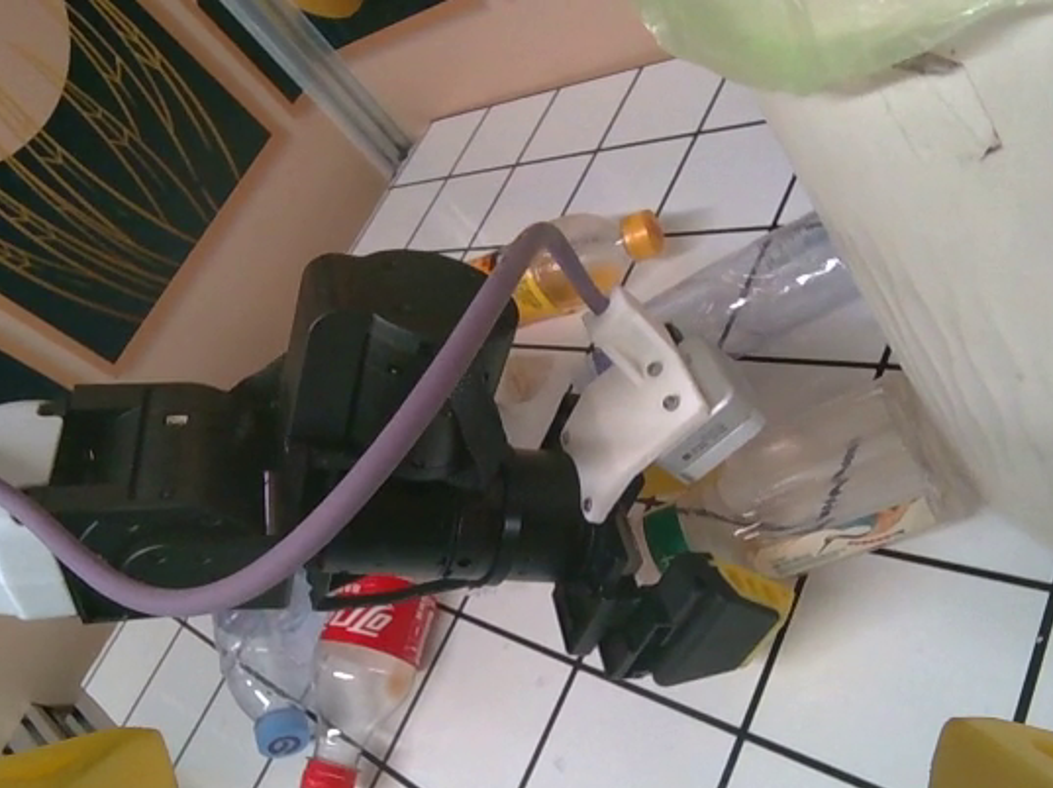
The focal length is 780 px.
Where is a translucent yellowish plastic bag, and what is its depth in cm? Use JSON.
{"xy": [801, 48], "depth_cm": 14.0}
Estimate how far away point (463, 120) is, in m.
0.84
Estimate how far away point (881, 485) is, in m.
0.37
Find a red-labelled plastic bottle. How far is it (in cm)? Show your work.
Pixel: (369, 647)
Opposite edges: (314, 680), (399, 704)
Size in the image = sqrt((399 - 314)^2 + (704 - 680)^2) = 88 px
Actual size: about 5.1 cm
Distance from the camera = focal length * actual size / size in the image = 780 * 5.1 / 88 = 45.2 cm
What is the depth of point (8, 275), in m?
0.70
